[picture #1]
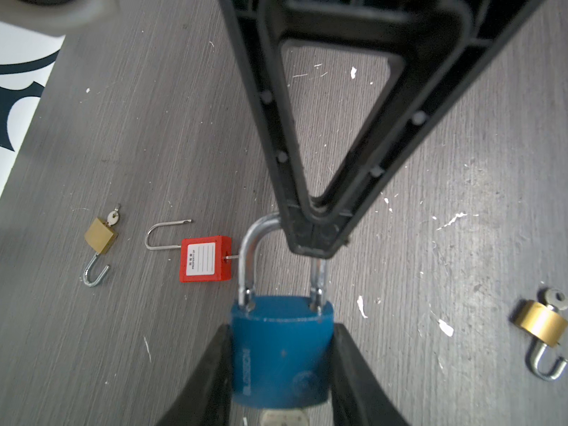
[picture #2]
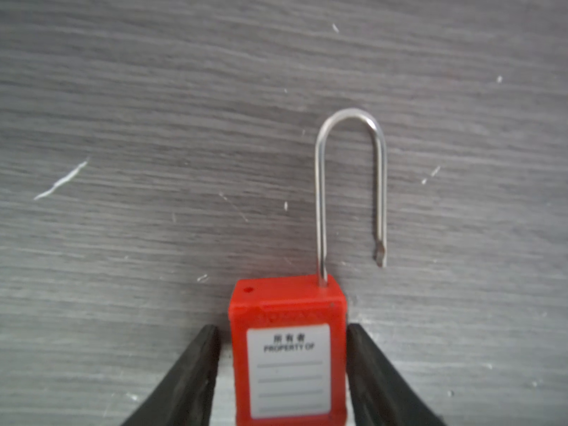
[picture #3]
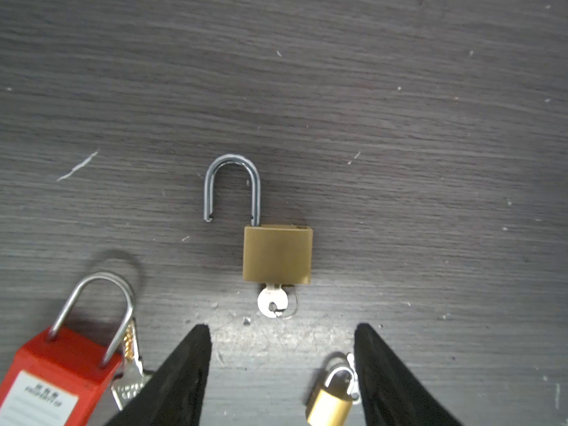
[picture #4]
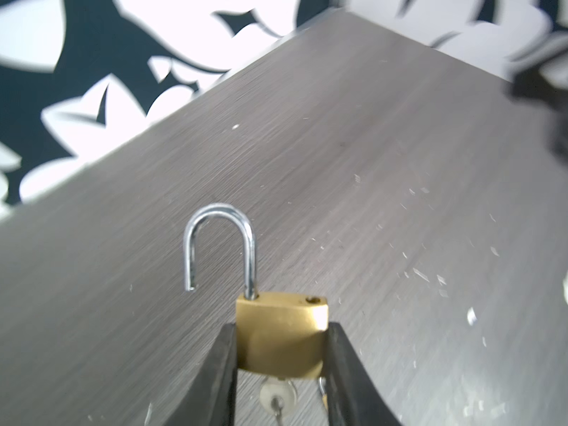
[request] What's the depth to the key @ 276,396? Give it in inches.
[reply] 3.7 in.
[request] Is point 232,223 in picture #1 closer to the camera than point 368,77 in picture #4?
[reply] Yep.
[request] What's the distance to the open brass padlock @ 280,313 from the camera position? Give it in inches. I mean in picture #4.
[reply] 3.5 in.
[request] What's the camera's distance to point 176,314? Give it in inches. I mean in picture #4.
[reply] 10.7 in.
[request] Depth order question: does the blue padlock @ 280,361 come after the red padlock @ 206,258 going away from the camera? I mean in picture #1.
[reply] Nope.
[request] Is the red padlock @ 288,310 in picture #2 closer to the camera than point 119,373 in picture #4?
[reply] Yep.
